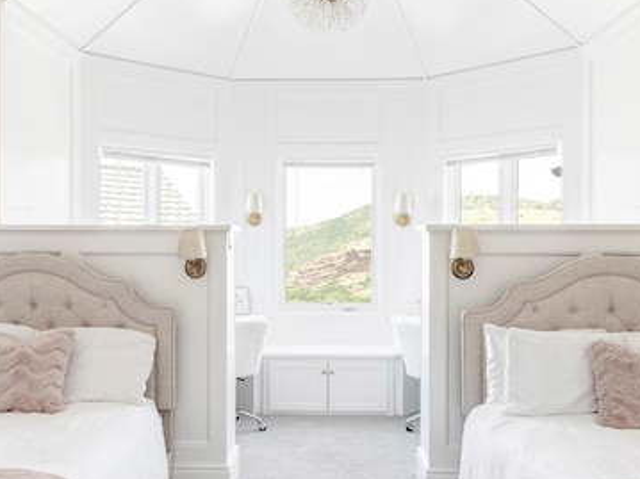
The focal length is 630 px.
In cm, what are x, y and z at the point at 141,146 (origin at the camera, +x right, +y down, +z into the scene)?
(-134, -70, 470)

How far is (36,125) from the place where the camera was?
3845 mm

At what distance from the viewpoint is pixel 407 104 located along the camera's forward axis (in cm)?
499

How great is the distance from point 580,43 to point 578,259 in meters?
1.88

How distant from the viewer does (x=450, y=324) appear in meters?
3.07

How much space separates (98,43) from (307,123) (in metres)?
1.65

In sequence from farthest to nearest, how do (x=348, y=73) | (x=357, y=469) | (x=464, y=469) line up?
(x=348, y=73) → (x=357, y=469) → (x=464, y=469)

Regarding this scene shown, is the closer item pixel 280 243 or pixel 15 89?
pixel 15 89

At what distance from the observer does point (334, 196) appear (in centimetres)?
513

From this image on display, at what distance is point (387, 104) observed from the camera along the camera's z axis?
5.00 m

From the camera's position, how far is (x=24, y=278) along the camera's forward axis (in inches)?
120

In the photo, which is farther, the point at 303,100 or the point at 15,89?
the point at 303,100

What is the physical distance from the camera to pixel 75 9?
12.7ft

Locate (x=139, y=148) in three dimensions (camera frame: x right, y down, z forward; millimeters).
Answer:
(-1356, -683, 4703)

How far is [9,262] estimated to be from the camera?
10.1ft

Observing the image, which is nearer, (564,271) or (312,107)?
(564,271)

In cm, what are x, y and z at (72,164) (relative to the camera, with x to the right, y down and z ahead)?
(-174, -52, 437)

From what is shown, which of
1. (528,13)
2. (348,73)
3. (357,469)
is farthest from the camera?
(348,73)

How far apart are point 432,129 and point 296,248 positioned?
4.71 feet

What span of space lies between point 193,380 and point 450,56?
10.1 ft

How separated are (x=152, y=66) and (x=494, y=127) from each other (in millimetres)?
2594

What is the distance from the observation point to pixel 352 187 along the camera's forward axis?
512 centimetres

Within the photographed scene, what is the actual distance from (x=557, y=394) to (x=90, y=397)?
1.96 m
